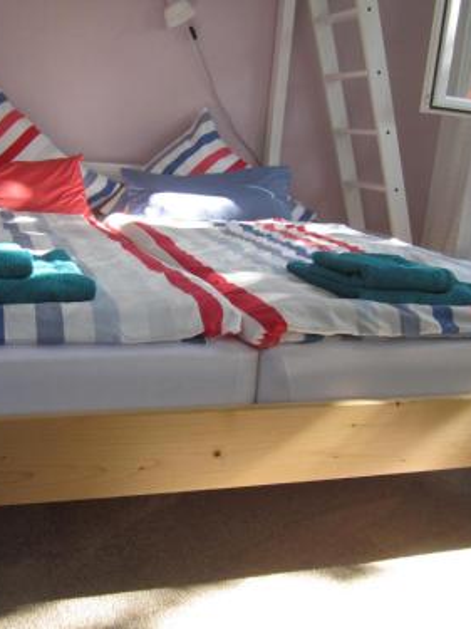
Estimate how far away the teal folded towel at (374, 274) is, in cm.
169.1
